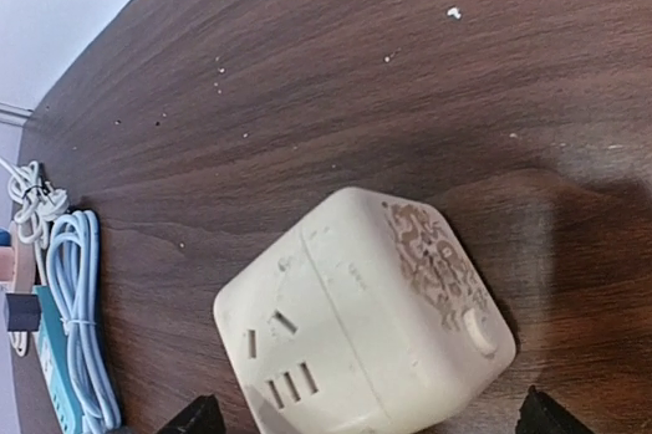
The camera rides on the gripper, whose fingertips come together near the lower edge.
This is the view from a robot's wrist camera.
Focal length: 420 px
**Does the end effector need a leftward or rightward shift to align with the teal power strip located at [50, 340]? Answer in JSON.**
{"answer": "left"}

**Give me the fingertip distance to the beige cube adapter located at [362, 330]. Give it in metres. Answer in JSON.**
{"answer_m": 0.030}

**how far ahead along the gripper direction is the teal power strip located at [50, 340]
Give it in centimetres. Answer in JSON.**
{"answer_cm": 14.3}

